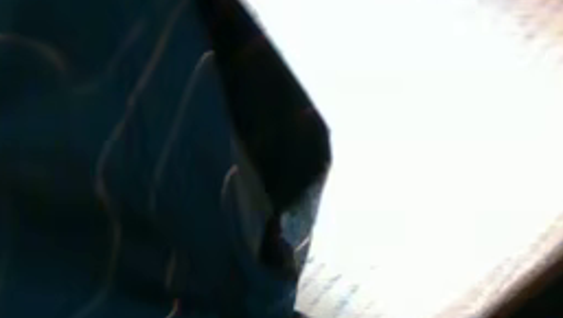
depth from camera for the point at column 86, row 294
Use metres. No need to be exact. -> 0.20 metres
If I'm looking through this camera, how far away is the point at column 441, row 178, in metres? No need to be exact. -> 0.22 metres
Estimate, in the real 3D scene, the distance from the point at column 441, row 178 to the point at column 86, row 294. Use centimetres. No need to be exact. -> 11 centimetres
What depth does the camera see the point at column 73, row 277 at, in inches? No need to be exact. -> 8 inches
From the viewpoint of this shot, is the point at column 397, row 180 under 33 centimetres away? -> Yes
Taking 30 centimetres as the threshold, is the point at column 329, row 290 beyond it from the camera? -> No
